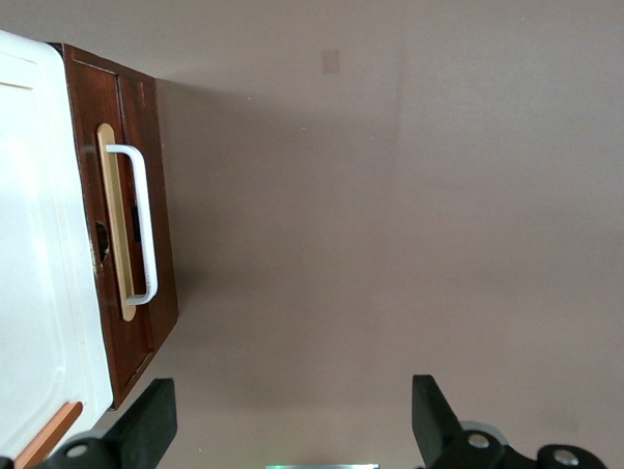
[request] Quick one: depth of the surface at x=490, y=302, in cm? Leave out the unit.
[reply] 61.6
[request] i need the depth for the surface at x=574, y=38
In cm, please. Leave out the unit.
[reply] 52.1
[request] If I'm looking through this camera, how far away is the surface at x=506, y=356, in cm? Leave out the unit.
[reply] 64.0
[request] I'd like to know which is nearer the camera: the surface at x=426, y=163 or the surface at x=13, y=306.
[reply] surface at x=13, y=306
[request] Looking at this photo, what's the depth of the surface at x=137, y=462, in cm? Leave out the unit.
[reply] 11.7
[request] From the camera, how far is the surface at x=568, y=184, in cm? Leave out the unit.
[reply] 57.0
